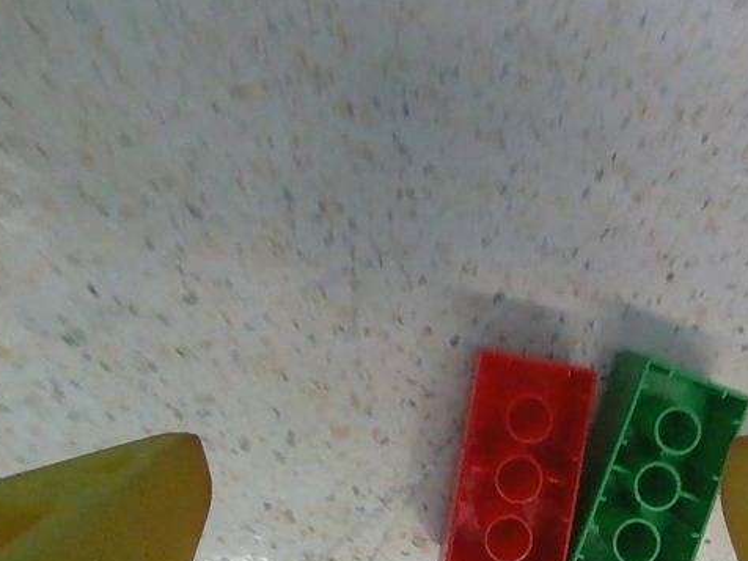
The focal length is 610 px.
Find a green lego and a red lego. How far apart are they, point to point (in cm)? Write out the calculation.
Green lego: at (668, 425), depth: about 17.4 cm
Red lego: at (533, 406), depth: about 16.8 cm
Difference across the image: about 4.0 cm
Depth difference = 17.4 - 16.8 = 0.6 cm
Distance = sqrt(difference across the image^2 + depth difference^2) = sqrt(4.0^2 + 0.6^2) = 4.0 cm
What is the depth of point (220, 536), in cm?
17.6
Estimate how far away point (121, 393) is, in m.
0.18
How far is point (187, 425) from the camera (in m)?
0.18
